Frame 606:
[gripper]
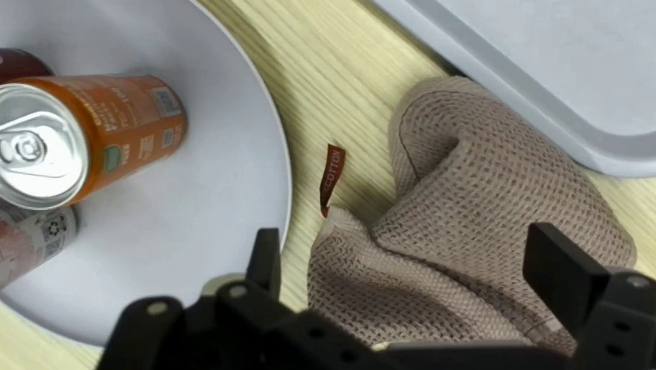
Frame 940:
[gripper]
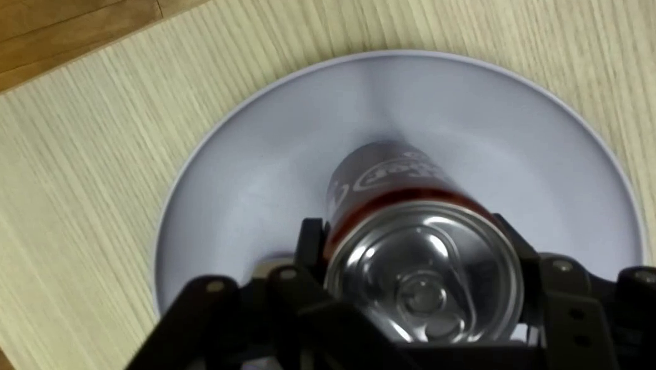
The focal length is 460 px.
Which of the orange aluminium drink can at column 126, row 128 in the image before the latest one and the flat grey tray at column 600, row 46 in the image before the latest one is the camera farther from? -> flat grey tray
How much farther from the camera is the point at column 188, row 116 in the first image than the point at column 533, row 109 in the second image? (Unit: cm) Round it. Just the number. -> 6
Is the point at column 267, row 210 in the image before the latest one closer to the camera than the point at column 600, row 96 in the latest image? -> nope
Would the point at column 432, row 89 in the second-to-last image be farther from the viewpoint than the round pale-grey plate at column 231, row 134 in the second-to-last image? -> nope
